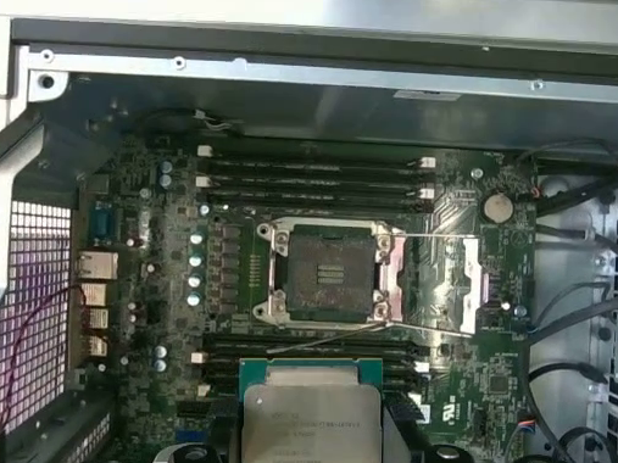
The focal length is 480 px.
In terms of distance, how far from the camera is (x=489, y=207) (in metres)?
0.339

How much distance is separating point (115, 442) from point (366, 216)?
229 mm

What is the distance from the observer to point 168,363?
0.325 m

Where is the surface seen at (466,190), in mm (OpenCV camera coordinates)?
(110, -29, 344)

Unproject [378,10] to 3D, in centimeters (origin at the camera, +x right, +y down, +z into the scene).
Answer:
(5.2, -16.6, 36.4)

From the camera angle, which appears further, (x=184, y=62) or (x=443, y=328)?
(x=443, y=328)

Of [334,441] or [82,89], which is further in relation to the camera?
[82,89]

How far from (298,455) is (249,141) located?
23.1 cm

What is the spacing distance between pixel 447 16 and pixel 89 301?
32.7 cm

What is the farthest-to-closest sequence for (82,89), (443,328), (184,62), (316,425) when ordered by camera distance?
(443,328)
(82,89)
(184,62)
(316,425)

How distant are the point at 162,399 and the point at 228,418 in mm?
219

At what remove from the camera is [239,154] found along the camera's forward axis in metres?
0.330

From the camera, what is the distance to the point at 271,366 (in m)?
0.147

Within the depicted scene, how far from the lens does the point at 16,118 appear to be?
0.177m

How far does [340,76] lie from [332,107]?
69mm

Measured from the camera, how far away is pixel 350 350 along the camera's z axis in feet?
1.092

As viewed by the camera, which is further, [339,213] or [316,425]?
[339,213]

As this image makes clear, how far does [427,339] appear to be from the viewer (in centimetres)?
34.1

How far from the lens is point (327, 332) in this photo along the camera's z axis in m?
0.334

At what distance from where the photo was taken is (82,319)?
30.4 centimetres

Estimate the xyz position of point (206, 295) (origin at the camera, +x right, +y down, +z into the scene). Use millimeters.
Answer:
(-70, 44, 328)

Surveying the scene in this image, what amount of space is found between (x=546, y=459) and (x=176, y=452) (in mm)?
81

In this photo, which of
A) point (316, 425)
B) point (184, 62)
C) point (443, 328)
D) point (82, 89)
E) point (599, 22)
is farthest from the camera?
point (599, 22)
